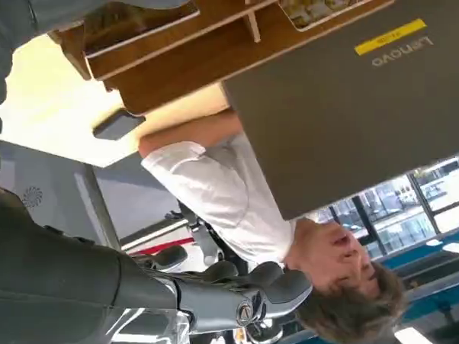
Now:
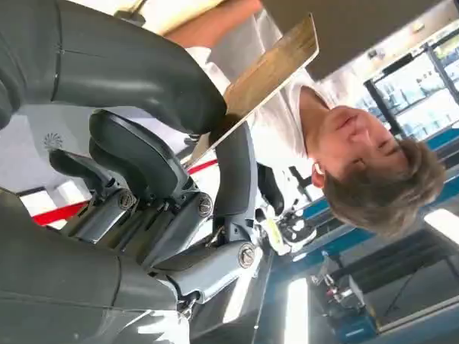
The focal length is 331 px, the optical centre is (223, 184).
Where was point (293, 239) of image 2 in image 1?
[258, 337]
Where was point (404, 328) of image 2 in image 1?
out of view
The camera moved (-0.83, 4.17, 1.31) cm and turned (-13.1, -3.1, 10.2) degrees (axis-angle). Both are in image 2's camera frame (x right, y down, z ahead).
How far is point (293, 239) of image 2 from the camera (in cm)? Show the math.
Match in image 1: (258, 337)
Lens distortion: small
Corrected for the turn = (258, 337) rotated by (13.1, 3.1, -10.2) degrees = (292, 244)
Shift in y = 244 - 239 = 5 px, too small to triangulate
Estimated depth: about 226.4 cm
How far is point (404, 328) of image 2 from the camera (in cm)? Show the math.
Match in image 1: out of view, so can't triangulate
Estimated depth: about 219.8 cm
